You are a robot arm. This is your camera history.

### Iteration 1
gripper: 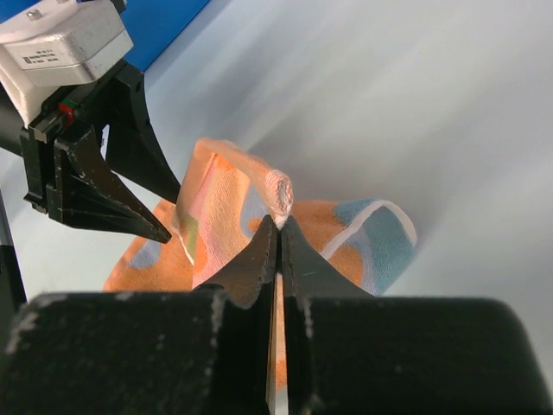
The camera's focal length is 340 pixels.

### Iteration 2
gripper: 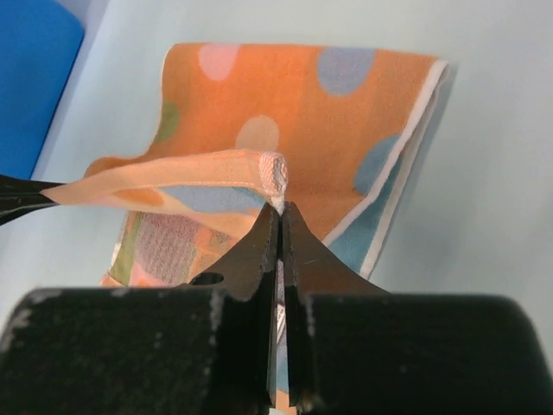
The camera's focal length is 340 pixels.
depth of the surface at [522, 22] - 237 mm

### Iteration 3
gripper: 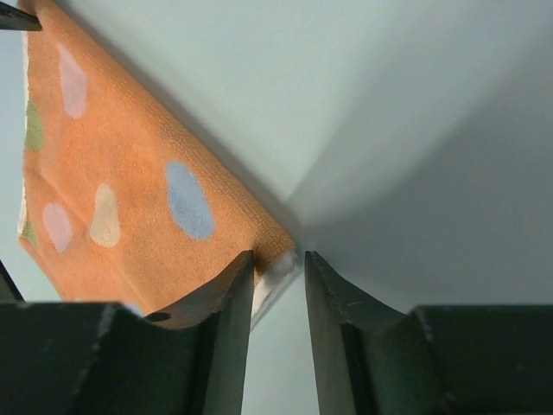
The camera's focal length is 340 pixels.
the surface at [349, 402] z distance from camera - 63 mm
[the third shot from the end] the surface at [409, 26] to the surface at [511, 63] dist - 100 mm
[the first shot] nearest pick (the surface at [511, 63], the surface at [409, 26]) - the surface at [511, 63]

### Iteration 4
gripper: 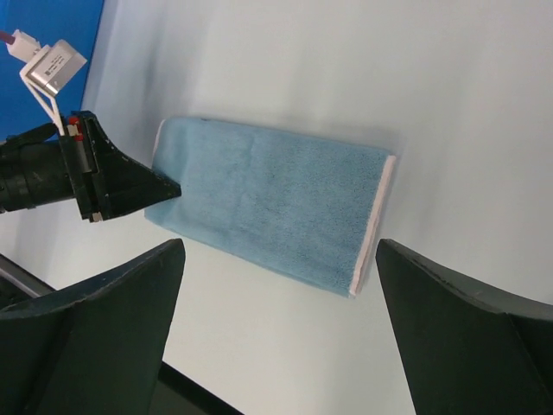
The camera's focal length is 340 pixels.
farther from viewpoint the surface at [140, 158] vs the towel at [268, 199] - the surface at [140, 158]
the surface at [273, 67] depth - 347 mm
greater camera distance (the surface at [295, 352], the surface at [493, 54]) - the surface at [295, 352]
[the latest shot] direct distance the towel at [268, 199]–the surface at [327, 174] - 66 mm
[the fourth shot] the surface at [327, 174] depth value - 314 mm
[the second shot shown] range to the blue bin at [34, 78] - 429 mm
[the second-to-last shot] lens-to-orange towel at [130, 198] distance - 205 mm
